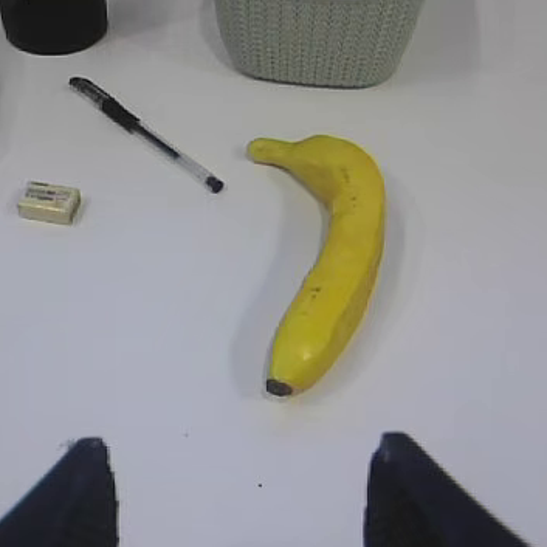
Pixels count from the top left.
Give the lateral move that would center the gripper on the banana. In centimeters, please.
6.4 cm to the right

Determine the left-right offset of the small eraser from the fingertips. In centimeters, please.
10.5 cm to the left

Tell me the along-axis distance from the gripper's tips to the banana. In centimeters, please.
33.3 cm

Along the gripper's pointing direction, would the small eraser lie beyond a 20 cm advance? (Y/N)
Y

